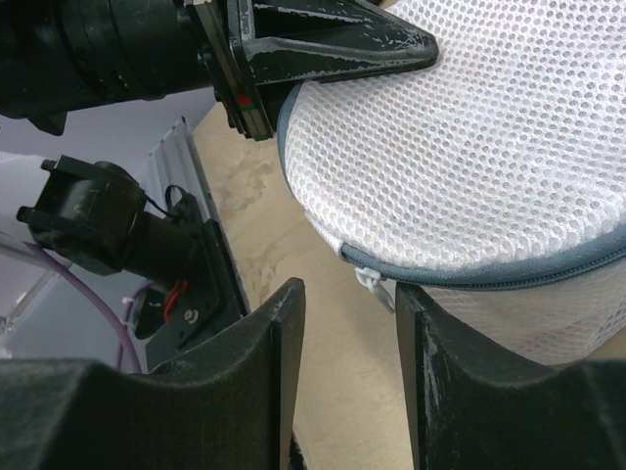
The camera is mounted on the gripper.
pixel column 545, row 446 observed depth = 39 mm
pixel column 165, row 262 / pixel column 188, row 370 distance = 387 mm
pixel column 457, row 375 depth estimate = 64 mm
